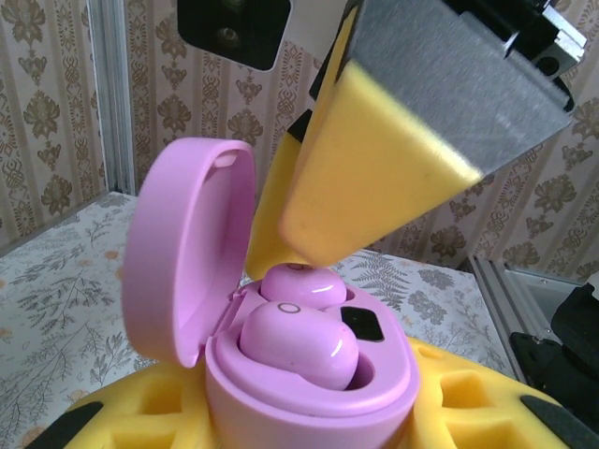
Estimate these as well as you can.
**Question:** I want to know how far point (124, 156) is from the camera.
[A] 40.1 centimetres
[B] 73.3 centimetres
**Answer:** B

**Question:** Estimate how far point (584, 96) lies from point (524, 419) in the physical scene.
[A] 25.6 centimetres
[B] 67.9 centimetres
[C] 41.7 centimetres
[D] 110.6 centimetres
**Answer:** B

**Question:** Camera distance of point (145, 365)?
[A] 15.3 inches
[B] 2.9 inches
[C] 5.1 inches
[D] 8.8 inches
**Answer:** A

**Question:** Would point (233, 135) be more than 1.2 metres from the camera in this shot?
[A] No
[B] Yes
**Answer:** A

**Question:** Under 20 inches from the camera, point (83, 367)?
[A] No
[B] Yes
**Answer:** B

